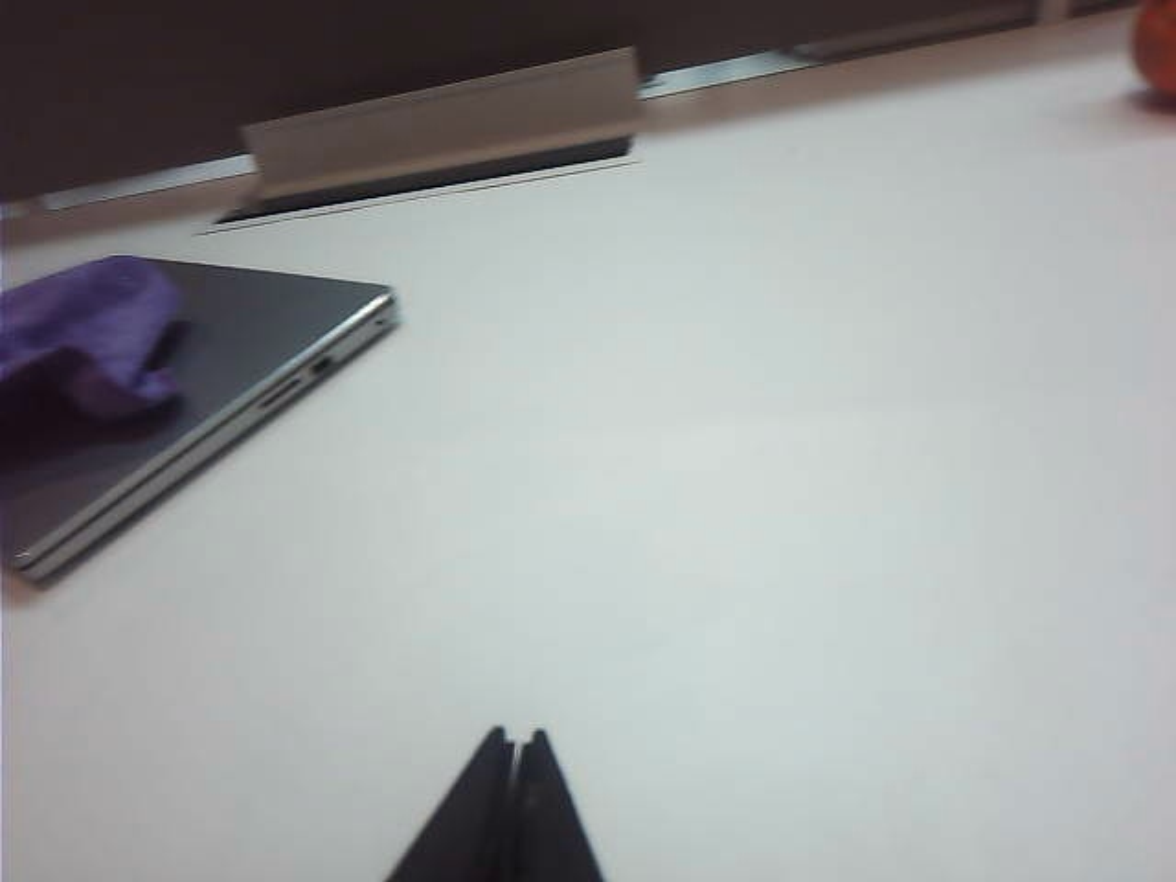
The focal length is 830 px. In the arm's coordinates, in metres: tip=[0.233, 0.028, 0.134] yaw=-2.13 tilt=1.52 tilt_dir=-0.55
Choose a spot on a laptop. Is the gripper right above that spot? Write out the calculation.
Laptop: pixel (250, 340)
Where the gripper would land: below the picture
Error right in the picture ≈ -0.216 m
Error up in the picture ≈ 0.354 m
Picture right, in the arm's axes = (cos(yaw), sin(yaw)) = (cos(-2.13), sin(-2.13)) = (-0.531, -0.848)
Picture up, in the arm's axes = (-sin(yaw), cos(yaw)) = (0.848, -0.531)
Move = error right · picture right + error up · picture up = -0.216 · (-0.531, -0.848) + 0.354 · (0.848, -0.531) = (0.415, -0.005) m
New position = tip + move = (0.233, 0.028) + (0.415, -0.005) = (0.648, 0.023) m
Length of the move = √(0.415² + (-0.005)²) = 0.415 m
Lined up (within 0.02 m)? 0.415 ≥ 0.02, so no
